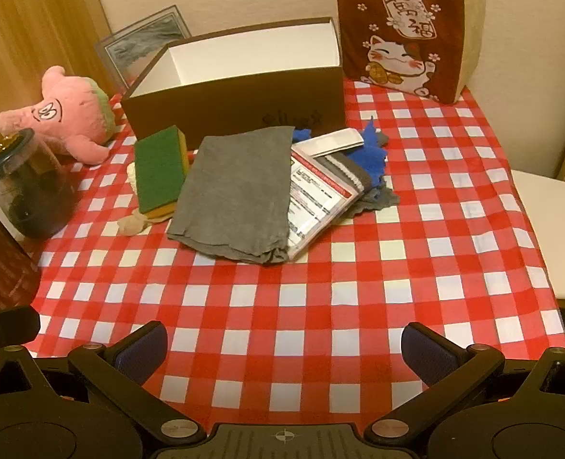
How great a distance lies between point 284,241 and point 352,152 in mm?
159

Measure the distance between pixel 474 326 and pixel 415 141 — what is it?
0.299m

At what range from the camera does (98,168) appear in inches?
23.34

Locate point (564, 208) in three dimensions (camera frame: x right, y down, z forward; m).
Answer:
(0.763, -0.064, 0.754)

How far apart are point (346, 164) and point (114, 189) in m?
0.371

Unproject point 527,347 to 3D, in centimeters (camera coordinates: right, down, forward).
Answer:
(23.6, 11.2, 27.4)

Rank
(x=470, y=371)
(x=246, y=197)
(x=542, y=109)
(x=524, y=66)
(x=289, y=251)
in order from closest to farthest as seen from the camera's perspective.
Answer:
(x=470, y=371) < (x=289, y=251) < (x=246, y=197) < (x=524, y=66) < (x=542, y=109)

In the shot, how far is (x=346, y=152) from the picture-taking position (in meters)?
0.450

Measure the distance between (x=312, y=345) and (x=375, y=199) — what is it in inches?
7.72

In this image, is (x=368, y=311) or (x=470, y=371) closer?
(x=470, y=371)

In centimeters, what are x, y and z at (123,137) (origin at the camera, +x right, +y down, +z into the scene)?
(-31.1, -18.1, 64.2)

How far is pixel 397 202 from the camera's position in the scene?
430mm

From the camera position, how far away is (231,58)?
67.5cm

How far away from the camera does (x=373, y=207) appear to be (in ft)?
1.386

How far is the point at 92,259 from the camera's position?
0.450 m

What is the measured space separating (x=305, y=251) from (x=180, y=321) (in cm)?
15.9

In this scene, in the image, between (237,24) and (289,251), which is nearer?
(289,251)

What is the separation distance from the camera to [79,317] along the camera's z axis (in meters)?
0.386

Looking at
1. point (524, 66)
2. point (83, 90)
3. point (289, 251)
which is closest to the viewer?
point (289, 251)

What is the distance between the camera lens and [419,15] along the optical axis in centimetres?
45.8

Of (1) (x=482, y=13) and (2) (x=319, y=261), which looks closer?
(2) (x=319, y=261)

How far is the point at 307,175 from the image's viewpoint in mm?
417

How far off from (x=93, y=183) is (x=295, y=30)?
47.0 centimetres
